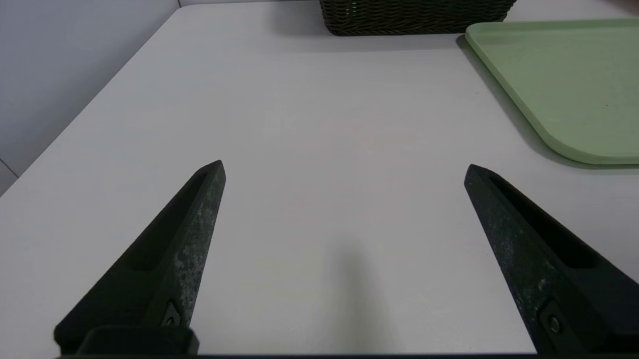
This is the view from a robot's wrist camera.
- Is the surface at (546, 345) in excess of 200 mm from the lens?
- no
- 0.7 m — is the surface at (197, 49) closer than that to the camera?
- yes
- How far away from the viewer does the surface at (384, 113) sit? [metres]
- I'd say 0.302 m.
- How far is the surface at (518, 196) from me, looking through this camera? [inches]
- Somewhere near 3.9 in.
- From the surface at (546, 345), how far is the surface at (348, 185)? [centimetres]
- Just about 16.6 cm.
